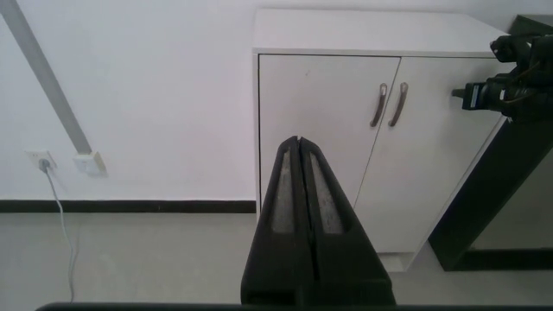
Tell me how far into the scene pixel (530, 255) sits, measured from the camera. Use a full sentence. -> The camera is separated from pixel (530, 255) by 0.885 metres.
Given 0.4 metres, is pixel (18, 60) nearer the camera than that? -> no
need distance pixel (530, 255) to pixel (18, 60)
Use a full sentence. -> Measured point to point, pixel (530, 255) and pixel (18, 60) are 1.513 metres apart.
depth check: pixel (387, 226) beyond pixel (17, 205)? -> no
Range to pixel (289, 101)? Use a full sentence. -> Relative to the camera, pixel (289, 101) sits at a depth of 0.466 metres.
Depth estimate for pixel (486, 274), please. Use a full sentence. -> Pixel (486, 274) is at a depth of 0.903 metres.
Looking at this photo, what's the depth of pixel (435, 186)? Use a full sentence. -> The distance from the camera to pixel (435, 186) is 0.620 metres.
